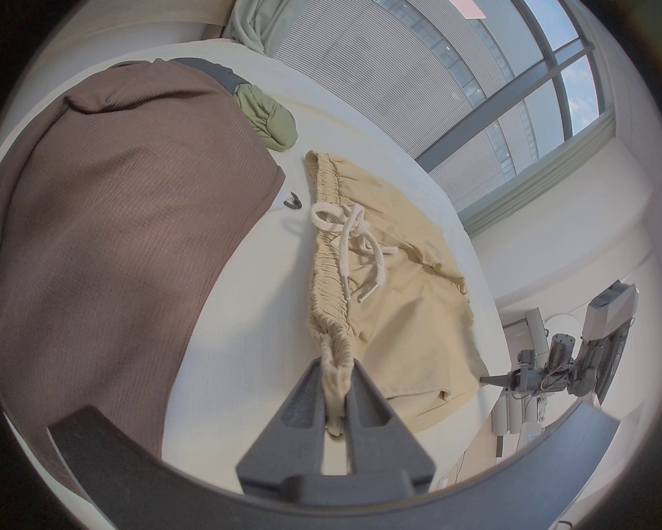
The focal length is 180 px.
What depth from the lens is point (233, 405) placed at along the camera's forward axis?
8.5cm

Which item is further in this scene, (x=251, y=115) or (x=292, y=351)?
(x=251, y=115)

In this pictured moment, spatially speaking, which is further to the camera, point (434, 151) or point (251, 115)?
point (434, 151)

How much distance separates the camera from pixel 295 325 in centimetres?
13.6

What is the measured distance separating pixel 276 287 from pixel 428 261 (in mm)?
234

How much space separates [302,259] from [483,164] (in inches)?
72.85

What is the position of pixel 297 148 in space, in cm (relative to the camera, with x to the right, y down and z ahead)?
(-5.1, -17.9, 24.4)

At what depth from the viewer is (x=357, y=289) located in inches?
5.58

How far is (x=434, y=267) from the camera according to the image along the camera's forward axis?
28.7 cm

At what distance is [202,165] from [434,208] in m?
0.761

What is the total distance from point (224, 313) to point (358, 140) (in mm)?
535

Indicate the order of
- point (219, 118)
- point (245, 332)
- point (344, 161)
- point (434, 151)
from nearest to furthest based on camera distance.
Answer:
1. point (245, 332)
2. point (219, 118)
3. point (344, 161)
4. point (434, 151)

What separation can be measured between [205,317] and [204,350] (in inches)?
0.82

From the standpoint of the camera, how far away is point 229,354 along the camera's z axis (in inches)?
3.91

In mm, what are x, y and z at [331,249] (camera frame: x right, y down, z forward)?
(1, -13, 152)

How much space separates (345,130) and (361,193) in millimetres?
339

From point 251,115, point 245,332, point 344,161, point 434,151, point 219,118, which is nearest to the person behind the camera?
point 245,332

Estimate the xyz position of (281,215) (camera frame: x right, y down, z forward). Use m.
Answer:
(-0.050, -0.051, 0.175)

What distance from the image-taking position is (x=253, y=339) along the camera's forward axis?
0.113 meters

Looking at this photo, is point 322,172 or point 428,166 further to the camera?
point 428,166

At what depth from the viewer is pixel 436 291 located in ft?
0.929

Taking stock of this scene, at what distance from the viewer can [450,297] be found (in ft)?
1.028

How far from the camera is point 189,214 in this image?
0.318ft
